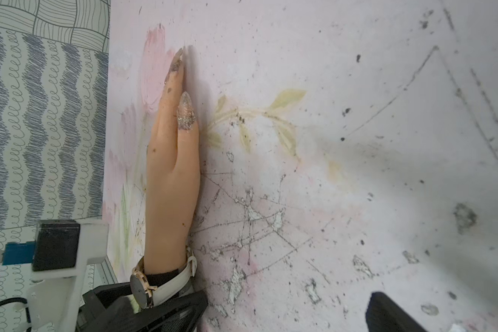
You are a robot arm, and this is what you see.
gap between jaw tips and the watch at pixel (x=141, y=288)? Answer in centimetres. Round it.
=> 16
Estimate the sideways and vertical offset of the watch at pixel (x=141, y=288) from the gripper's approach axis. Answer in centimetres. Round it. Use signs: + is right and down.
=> [-9, 10]
